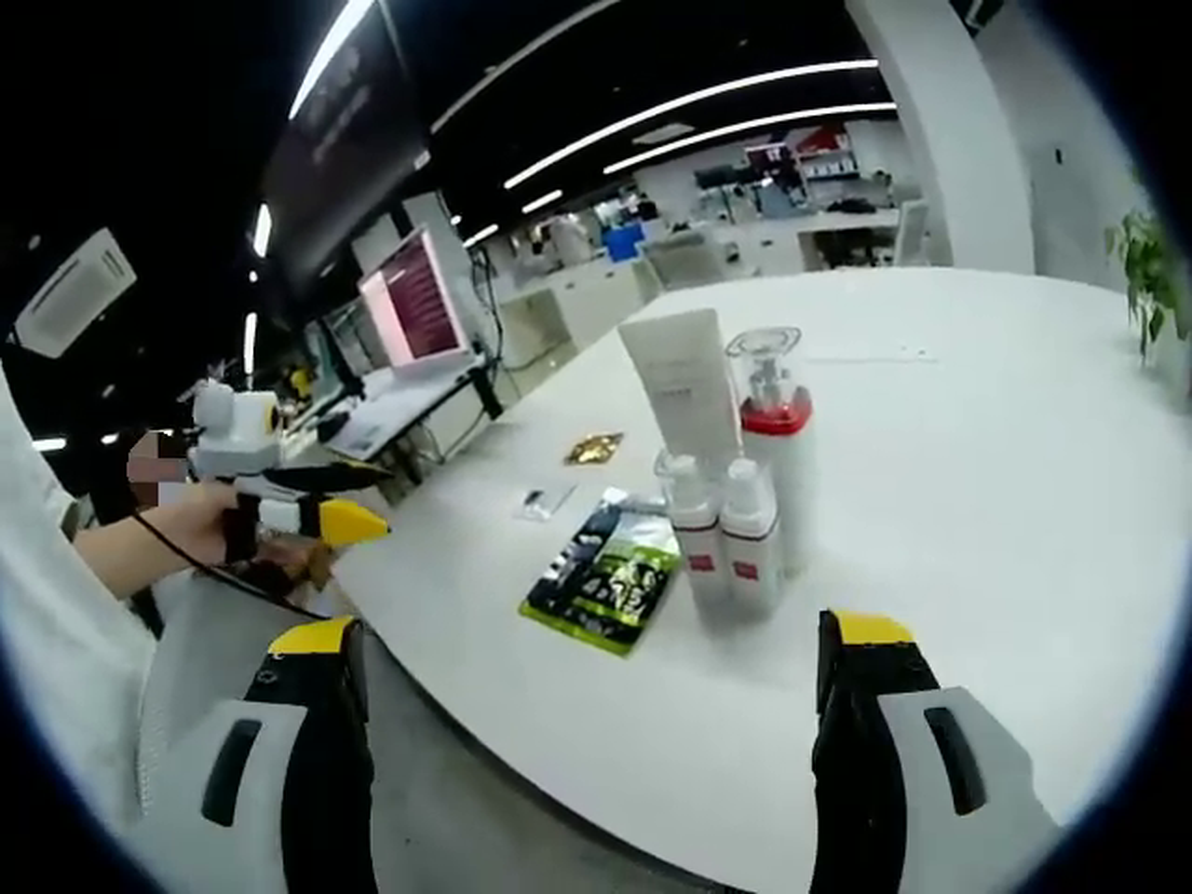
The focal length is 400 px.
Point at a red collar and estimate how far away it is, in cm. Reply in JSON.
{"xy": [777, 418], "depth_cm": 19.5}
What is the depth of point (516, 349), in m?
3.75
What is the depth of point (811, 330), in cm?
58.3
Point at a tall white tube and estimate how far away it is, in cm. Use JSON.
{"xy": [680, 386], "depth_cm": 22.3}
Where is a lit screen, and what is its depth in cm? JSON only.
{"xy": [412, 308], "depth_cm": 63.9}
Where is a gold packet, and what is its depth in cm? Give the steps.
Position in the image: (596, 447)
Opposite edges: (571, 452), (618, 447)
Span in pixels = √((618 - 571)² + (452 - 447)²) = 47 px
Real span ≈ 6.4 cm
Distance = focal length · real span / span in pixels = 400 · 6.4 / 47 = 54.5 cm
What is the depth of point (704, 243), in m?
1.78
